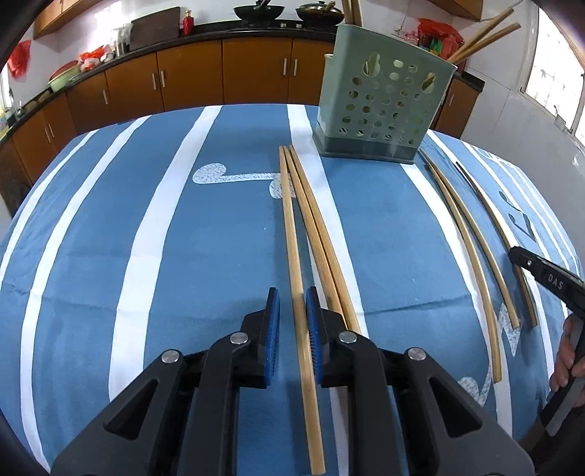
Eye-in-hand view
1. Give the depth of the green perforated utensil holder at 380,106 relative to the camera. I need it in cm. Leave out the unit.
18.4
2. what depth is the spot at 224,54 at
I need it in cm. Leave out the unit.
86.8
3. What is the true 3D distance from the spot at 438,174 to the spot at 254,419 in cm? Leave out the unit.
31.0
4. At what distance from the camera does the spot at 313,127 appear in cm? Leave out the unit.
27.2
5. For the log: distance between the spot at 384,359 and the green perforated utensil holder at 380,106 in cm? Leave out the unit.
21.5
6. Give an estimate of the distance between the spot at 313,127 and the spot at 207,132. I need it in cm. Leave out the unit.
13.7
